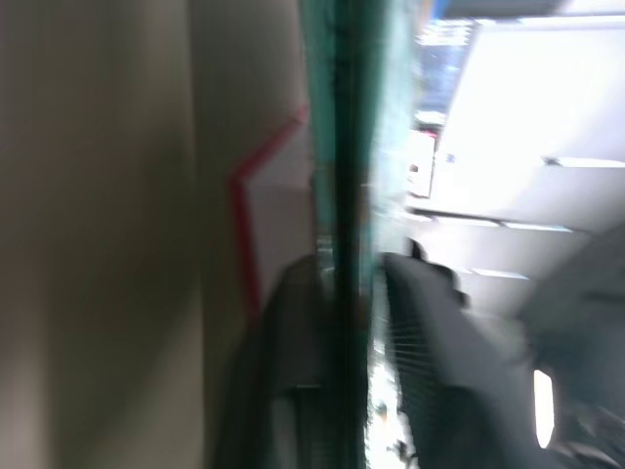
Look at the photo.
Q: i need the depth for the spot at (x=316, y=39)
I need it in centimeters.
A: 6.4 centimeters.
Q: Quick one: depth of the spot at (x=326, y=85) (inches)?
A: 2.6 inches.
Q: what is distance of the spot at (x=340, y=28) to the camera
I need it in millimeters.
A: 64 millimeters.
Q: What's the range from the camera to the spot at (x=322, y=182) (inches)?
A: 2.8 inches.
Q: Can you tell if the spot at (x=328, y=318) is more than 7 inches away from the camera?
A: No.
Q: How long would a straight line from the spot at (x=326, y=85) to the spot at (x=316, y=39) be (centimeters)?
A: 0.8 centimeters.
